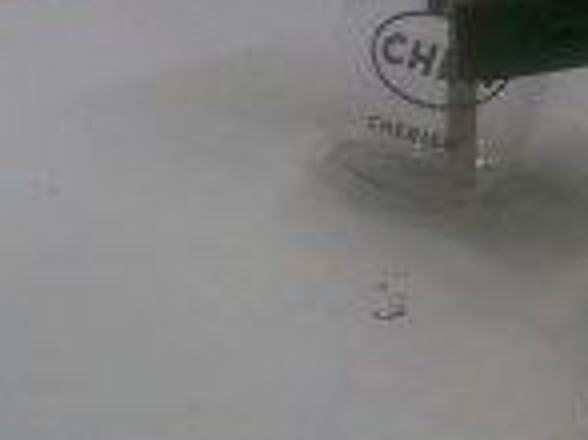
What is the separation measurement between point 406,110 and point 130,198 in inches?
3.74

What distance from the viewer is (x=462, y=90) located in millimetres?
291

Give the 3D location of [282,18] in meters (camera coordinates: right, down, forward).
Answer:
(-0.009, -0.113, 0.502)

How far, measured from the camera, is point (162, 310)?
0.786ft

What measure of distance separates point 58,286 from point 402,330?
9.9cm

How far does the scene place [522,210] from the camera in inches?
13.56

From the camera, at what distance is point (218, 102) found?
0.377 m

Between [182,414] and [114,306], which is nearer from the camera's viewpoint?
[182,414]

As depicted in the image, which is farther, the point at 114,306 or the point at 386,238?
the point at 386,238

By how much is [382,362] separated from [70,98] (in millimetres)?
180

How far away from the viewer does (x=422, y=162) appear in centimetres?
30.8

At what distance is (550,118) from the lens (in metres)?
0.436

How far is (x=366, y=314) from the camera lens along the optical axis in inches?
10.29

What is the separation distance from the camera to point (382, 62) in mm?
296

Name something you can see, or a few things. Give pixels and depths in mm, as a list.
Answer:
- jar (430, 66): 289 mm

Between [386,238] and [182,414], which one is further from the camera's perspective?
[386,238]

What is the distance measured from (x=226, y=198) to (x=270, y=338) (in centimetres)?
7.8

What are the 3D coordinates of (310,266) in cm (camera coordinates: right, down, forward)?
(0.4, 1.5, 27.7)
